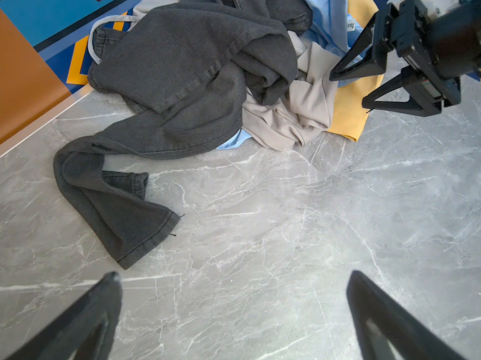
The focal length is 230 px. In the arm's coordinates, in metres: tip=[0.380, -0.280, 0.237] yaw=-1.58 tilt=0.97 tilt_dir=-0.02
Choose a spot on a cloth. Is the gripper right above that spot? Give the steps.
Cloth: pixel (288, 123)
Going straight down, the gripper lands at: (230, 287)
Error right in the image ≈ 0.087 m
Error up in the image ≈ 0.207 m
Image right, in the arm's axes = (cos(yaw), sin(yaw)) = (cos(-1.58), sin(-1.58)) = (-0.009, -1.000)
Image up, in the arm's axes = (-sin(yaw), cos(yaw)) = (1.000, -0.009)
Move = error right × image right + error up × image up = 0.087 × (-0.009, -1.000) + 0.207 × (1.000, -0.009) = (0.206, -0.089) m
Goal = tip + move = (0.380, -0.280) + (0.206, -0.089) = (0.586, -0.369) m
Distance to move = √(0.206² + (-0.089)²) = 0.224 m
Lined up (within 0.02 m)? 0.224 ≥ 0.02, so no
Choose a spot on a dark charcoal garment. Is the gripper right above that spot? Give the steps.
Dark charcoal garment: pixel (179, 66)
Going straight down, the gripper lands at: (230, 287)
Error right in the image ≈ -0.084 m
Error up in the image ≈ 0.292 m
Image right, in the arm's axes = (cos(yaw), sin(yaw)) = (cos(-1.58), sin(-1.58)) = (-0.009, -1.000)
Image up, in the arm's axes = (-sin(yaw), cos(yaw)) = (1.000, -0.009)
Move = error right × image right + error up × image up = -0.084 × (-0.009, -1.000) + 0.292 × (1.000, -0.009) = (0.293, 0.081) m
Goal = tip + move = (0.380, -0.280) + (0.293, 0.081) = (0.673, -0.199) m
Distance to move = √(0.293² + 0.081²) = 0.304 m
Lined up (within 0.02 m)? 0.304 ≥ 0.02, so no
